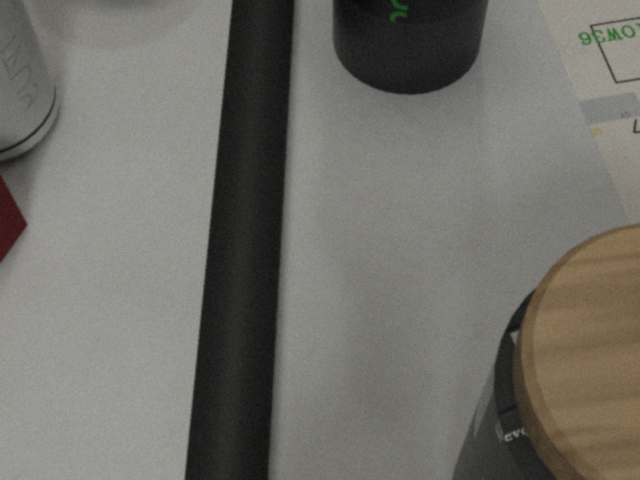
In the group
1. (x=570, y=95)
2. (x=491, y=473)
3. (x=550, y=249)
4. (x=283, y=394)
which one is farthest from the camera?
(x=570, y=95)

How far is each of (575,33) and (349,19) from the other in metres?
0.099

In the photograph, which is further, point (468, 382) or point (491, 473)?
point (468, 382)

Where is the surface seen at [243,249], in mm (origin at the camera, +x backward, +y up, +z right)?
(-311, -3, -25)

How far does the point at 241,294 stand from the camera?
0.303 metres

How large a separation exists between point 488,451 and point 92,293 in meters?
0.167

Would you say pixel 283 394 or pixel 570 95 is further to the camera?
pixel 570 95

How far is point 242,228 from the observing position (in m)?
0.315

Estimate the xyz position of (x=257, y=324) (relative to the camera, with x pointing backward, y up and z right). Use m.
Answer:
(-0.300, -0.026, -0.020)

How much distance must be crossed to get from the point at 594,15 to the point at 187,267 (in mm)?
197

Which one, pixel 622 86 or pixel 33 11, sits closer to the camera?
pixel 622 86

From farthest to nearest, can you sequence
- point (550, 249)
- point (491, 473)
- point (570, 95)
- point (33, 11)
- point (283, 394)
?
point (33, 11)
point (570, 95)
point (550, 249)
point (283, 394)
point (491, 473)

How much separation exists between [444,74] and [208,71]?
93mm

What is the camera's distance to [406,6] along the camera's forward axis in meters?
0.333

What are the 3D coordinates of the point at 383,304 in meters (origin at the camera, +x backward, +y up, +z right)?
(-0.329, -0.022, 0.022)

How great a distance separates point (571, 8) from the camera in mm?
396

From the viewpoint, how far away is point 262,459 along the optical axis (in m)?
0.283

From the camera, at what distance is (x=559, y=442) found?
181 millimetres

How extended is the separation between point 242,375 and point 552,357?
0.407 feet

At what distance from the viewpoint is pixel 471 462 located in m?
0.242

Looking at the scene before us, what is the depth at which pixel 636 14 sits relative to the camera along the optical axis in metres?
0.394

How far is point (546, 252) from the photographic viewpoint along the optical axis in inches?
13.32

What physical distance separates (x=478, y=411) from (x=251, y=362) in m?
0.085
